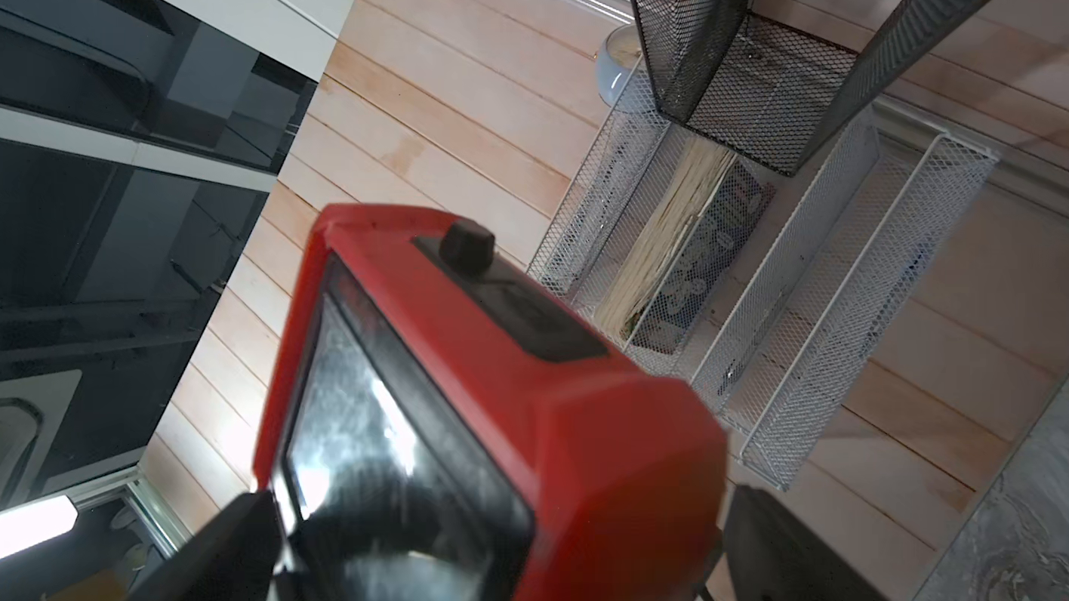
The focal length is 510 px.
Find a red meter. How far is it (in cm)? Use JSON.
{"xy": [431, 470], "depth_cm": 6.7}
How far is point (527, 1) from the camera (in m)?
0.671
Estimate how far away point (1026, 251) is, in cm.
47.2
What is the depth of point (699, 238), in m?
0.499
